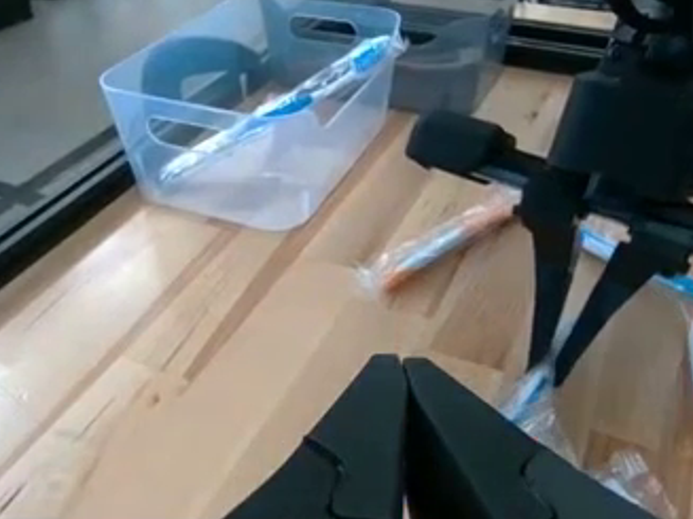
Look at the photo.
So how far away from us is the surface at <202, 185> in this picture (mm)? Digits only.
422
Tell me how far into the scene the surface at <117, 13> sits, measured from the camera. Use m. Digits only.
3.435
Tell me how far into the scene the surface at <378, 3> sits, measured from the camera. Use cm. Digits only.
63.9
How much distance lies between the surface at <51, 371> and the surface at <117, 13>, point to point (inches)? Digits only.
137.8
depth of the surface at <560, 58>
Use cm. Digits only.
61.9
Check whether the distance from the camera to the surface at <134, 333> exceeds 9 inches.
Yes.
